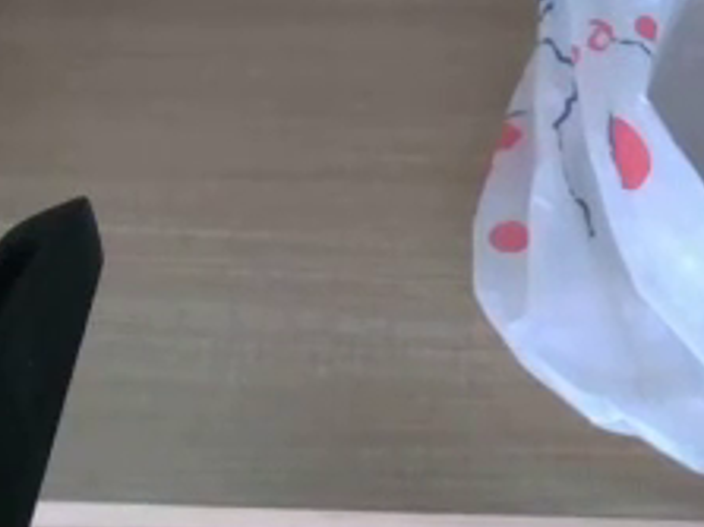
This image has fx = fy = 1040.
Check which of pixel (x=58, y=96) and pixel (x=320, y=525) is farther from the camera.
pixel (x=58, y=96)
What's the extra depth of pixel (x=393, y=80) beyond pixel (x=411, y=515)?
approx. 12.5 cm
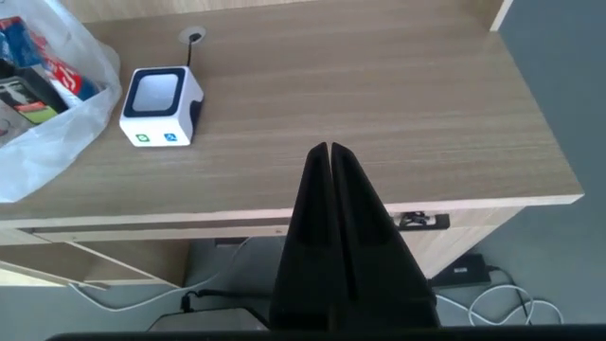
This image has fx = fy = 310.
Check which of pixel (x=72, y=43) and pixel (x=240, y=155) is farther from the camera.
pixel (x=72, y=43)
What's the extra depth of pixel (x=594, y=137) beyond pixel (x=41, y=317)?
approx. 21.6 cm
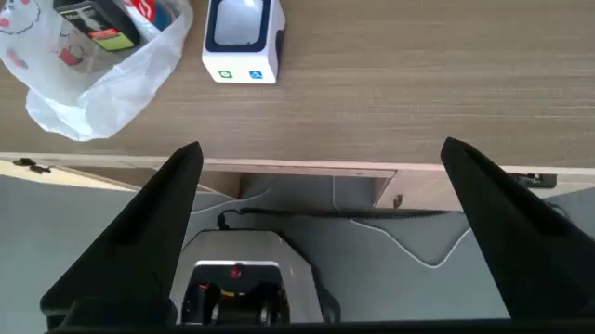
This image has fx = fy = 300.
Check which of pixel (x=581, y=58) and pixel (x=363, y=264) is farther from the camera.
pixel (x=363, y=264)
